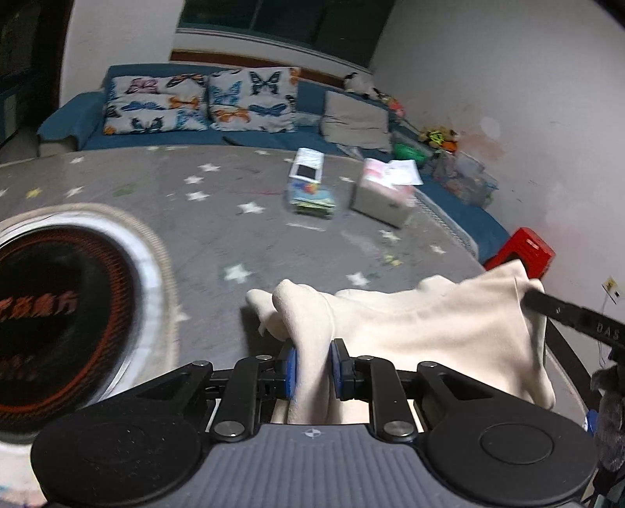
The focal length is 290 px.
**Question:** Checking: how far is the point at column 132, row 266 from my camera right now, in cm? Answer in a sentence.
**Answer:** The distance from the camera to the point at column 132, row 266 is 22.8 centimetres.

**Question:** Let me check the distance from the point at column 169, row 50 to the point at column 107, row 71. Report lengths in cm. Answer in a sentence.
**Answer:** Measured point to point, the point at column 169, row 50 and the point at column 107, row 71 are 43.4 centimetres apart.

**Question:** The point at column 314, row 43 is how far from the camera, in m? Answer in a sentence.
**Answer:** Looking through the camera, the point at column 314, row 43 is about 2.204 metres away.

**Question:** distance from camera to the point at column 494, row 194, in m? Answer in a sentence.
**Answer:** The z-distance from the camera to the point at column 494, row 194 is 1.773 metres.

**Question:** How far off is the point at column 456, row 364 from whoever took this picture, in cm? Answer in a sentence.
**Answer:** The point at column 456, row 364 is at a depth of 19.7 centimetres.

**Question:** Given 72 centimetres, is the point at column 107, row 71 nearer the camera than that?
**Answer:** no

